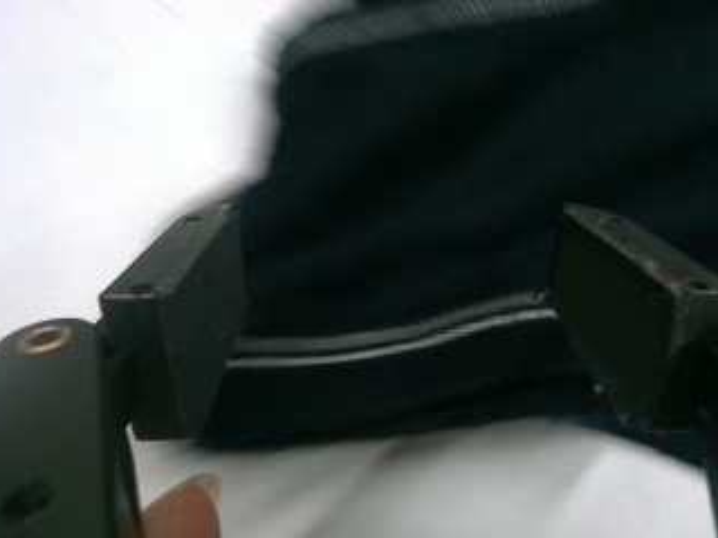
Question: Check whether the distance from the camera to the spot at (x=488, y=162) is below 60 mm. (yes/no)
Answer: no

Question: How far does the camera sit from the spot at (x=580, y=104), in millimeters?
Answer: 147 mm

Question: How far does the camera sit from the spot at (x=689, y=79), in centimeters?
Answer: 14.3 cm

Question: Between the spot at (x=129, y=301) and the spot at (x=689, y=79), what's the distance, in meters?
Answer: 0.164 m

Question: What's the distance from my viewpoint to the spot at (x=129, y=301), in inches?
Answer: 2.8 in

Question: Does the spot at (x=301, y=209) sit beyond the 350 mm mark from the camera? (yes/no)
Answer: no

